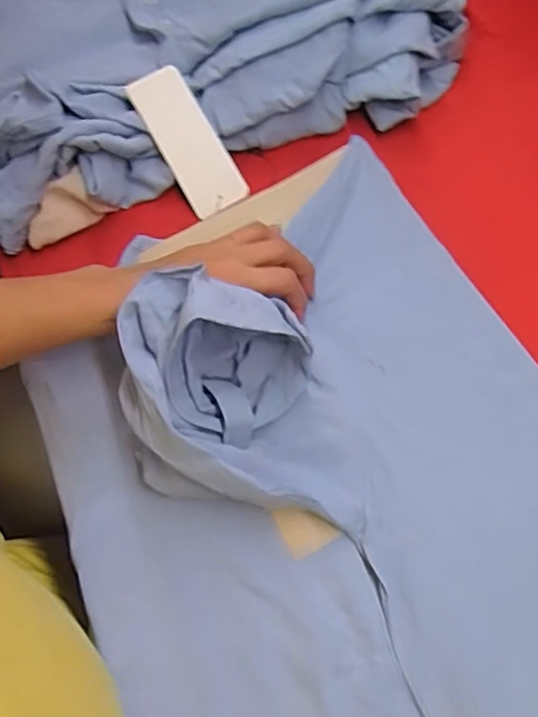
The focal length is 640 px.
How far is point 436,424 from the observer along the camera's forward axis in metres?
0.419

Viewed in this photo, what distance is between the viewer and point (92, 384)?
469mm

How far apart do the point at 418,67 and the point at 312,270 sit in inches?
7.86

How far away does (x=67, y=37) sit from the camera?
54.6 centimetres

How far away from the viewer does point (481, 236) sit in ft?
1.615

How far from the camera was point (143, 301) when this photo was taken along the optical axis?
38.4 cm

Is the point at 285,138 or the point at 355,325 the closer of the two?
the point at 355,325

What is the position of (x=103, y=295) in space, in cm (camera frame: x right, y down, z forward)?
(-10.6, -4.0, 40.3)

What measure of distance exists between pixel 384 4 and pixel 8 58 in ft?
1.059

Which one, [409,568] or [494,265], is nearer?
[409,568]

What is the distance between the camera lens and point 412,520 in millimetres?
404

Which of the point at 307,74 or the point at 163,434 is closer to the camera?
the point at 163,434

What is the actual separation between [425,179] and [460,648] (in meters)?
0.334

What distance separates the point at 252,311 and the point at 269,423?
8.4cm

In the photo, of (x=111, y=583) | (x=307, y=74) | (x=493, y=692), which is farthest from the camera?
(x=307, y=74)

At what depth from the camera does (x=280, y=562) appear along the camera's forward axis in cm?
40.8

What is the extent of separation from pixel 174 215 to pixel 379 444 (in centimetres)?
23.9

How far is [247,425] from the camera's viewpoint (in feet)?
1.348

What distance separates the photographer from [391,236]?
46.7cm

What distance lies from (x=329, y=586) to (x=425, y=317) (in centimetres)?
18.6

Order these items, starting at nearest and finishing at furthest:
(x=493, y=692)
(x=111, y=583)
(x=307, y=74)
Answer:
(x=493, y=692), (x=111, y=583), (x=307, y=74)

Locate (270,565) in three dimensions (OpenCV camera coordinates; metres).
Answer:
(0.001, 0.127, 0.408)

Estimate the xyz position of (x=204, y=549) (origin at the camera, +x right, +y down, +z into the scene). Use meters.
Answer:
(-0.041, 0.120, 0.417)
